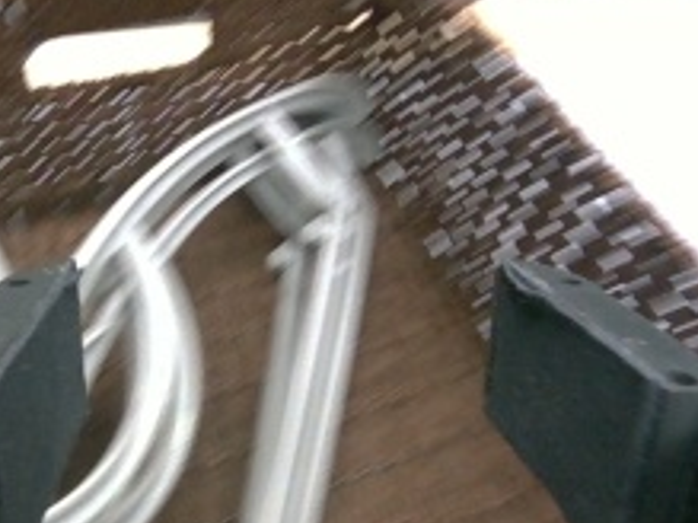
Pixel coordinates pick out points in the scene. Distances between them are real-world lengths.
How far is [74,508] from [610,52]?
46.9 cm

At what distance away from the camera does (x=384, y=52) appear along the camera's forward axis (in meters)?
0.337

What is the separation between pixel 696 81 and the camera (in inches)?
20.19

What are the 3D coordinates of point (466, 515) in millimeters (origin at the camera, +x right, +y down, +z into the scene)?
(43, 97, 275)

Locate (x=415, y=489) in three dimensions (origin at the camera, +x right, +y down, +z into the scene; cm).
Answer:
(2.5, 8.9, 27.7)

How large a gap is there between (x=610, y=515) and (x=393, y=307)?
24.9 cm

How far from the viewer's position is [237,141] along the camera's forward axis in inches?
12.36

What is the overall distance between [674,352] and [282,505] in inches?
8.02

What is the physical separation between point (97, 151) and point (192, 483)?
0.544 ft

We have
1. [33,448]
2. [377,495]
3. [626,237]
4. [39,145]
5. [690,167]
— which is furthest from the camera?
[690,167]

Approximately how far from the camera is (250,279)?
324mm

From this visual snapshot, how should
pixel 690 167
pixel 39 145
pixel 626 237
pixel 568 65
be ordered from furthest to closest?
1. pixel 568 65
2. pixel 690 167
3. pixel 39 145
4. pixel 626 237

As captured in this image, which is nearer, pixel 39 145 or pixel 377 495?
pixel 377 495

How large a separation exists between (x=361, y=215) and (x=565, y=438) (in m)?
0.270

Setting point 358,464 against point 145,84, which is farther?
point 145,84

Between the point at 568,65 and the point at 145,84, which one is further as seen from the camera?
the point at 568,65

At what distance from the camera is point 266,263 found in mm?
331

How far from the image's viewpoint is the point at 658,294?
229 millimetres

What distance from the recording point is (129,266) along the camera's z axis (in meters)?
0.261

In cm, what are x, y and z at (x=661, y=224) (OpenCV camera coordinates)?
(9.1, -1.1, 22.3)

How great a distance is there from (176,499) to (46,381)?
0.191m

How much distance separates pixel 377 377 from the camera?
12.02 inches

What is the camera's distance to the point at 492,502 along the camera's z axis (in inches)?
11.03
